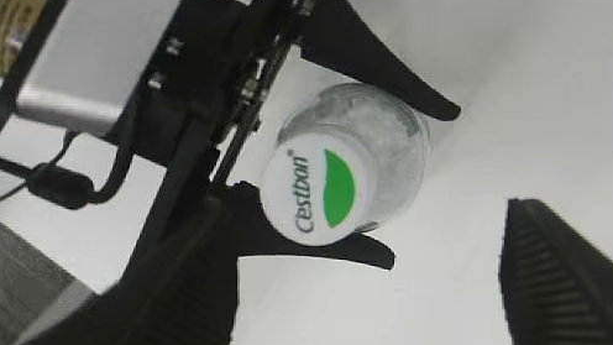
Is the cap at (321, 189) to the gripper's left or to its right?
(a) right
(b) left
(b) left

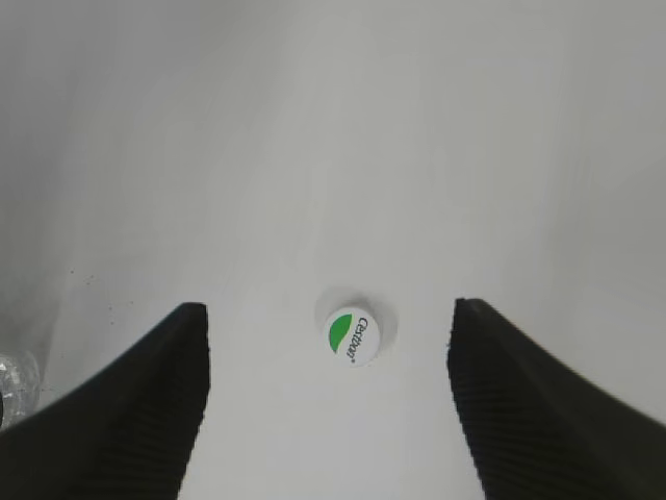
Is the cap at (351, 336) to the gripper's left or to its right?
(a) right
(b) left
(a) right

